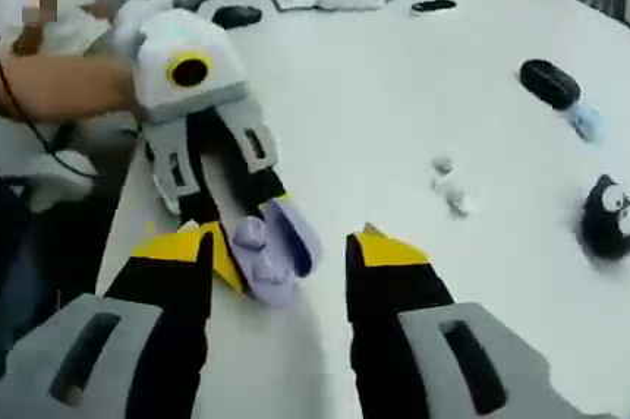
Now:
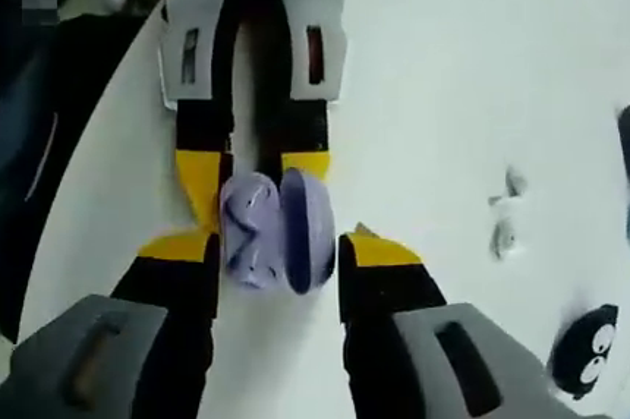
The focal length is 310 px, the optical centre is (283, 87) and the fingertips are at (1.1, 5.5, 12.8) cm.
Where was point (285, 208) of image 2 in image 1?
[275, 226]
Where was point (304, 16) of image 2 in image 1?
[239, 124]
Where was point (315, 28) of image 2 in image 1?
[249, 129]
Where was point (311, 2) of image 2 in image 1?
[240, 115]
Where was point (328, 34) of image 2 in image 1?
[259, 130]
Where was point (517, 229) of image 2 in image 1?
[465, 191]
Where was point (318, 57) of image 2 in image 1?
[257, 144]
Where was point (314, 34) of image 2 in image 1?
[249, 132]
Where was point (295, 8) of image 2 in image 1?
[231, 121]
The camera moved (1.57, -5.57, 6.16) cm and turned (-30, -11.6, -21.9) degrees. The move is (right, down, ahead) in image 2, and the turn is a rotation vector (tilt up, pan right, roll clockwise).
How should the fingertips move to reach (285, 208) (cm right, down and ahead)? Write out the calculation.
In image 1: (275, 226)
Lens distortion: small
Corrected for the turn = (275, 226) rotated by (30, 11.6, 21.9) degrees = (319, 58)
Parallax in y = 58 − 208 = -150 px
Pixels from centre = 58 − 87 = -29 px
Depth = (focal length × move down − pixels from centre × move ahead) / parallax = (310 × (-5.57) − (-29) × 6.16) / (-150) = (-1726.7 − (-178.64)) / (-150) = -1548.06 / (-150) = 10.3 cm
Right of the camera ≈ 0.1 cm
Down from the camera ≈ 4.3 cm
From the fingertips = (right, down, depth) − fingertips = (0.1, 4.3, 10.3) − (1.1, 5.5, 12.8) = (-1.0, -1.2, -2.5) cm
Would the fingertips close on that exact spot? maybe
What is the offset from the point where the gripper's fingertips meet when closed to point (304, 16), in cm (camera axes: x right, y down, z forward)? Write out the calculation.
In image 1: (239, 124)
Lens distortion: small
Corrected for the turn = (239, 124) rotated by (30, 11.6, 21.9) degrees = (323, -50)
Parallax in y = -50 − 16 = -66 px
Pixels from centre = -50 − 87 = -137 px
Depth = (focal length × move down − pixels from centre × move ahead) / parallax = (310 × (-5.57) − (-137) × 6.16) / (-66) = (-1726.7 − (-843.92)) / (-66) = -882.78 / (-66) = 13.4 cm
Right of the camera = (x − centre x) × depth / focal length = (304 − 283) × 13.4 / 310 = 0.9 cm
Down from the camera = (y − centre y) × depth / focal length = (16 − 87) × 13.4 / 310 = -3.1 cm
From the fingertips = (right, down, depth) − fingertips = (0.9, -3.1, 13.4) − (1.1, 5.5, 12.8) = (-0.2, -8.6, 0.6) cm
Would the fingertips close on that exact spot? no
